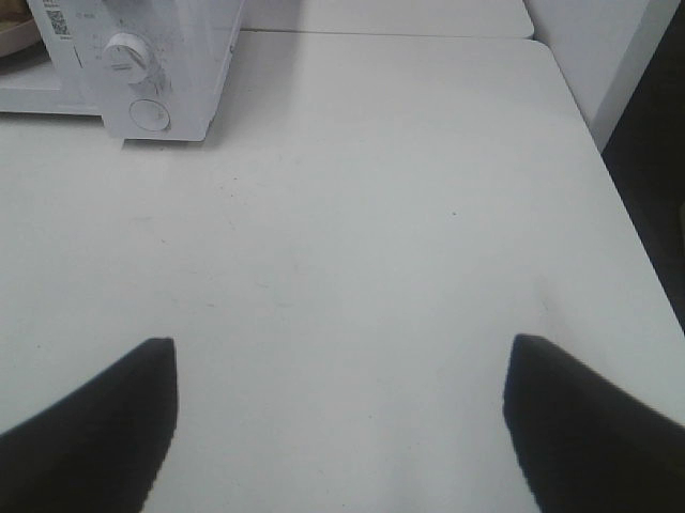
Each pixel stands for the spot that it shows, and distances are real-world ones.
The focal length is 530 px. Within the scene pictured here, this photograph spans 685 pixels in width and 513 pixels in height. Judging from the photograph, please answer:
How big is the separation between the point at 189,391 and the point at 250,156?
246 millimetres

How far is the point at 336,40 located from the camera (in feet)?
2.236

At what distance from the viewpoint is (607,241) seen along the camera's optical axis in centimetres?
47.7

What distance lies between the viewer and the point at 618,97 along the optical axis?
55.7 cm

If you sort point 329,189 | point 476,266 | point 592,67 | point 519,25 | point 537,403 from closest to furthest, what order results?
1. point 537,403
2. point 476,266
3. point 329,189
4. point 592,67
5. point 519,25

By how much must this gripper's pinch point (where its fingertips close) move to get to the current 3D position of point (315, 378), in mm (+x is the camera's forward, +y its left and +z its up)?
(262, 20, -71)

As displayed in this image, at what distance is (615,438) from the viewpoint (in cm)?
7.9

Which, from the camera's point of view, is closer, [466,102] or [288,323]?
[288,323]

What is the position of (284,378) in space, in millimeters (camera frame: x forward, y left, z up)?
(382, 42, -102)

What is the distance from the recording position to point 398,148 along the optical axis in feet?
1.804

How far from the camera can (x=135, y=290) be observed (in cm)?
42.8

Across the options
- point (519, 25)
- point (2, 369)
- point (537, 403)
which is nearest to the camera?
point (537, 403)

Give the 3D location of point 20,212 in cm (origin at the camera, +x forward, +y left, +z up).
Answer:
(47.8, 28.5, 2.1)

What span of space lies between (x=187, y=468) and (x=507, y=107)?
0.482m

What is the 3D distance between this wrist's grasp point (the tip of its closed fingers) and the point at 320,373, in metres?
0.274

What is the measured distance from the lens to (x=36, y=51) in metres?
0.548

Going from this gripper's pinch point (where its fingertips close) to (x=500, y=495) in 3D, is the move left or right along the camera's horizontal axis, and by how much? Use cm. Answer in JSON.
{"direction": "right", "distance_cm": 9.8}

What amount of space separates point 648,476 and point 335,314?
13.79 inches

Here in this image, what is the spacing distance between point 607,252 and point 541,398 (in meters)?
0.413

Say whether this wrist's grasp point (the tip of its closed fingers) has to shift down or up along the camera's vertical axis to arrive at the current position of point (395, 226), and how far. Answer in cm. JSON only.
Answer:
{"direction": "up", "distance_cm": 4.0}

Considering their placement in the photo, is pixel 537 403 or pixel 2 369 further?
pixel 2 369

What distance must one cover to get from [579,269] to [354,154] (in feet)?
0.770

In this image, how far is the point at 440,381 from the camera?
1.262 ft

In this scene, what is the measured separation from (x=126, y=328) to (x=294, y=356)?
12.9 centimetres

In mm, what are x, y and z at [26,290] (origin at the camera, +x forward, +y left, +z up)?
(426, 249, -43)

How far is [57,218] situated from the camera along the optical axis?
0.475 metres

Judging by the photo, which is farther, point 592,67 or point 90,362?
point 592,67
